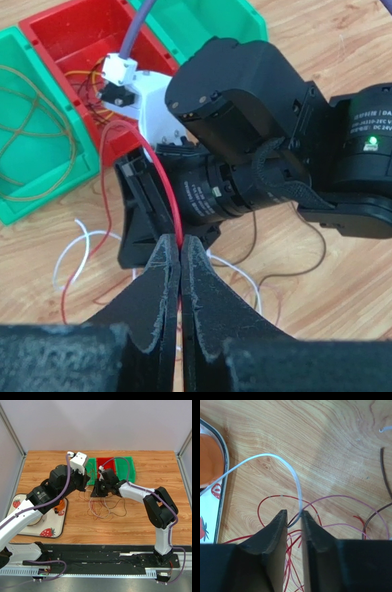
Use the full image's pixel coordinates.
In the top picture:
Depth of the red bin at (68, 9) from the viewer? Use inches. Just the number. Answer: 19.2
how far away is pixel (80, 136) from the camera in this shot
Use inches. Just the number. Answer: 17.7
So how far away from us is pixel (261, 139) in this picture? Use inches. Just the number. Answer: 10.0
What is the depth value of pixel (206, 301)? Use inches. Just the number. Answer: 3.5
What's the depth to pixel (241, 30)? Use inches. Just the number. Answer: 21.1
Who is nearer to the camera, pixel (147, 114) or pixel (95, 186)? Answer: pixel (147, 114)
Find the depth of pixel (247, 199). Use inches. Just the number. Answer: 12.0
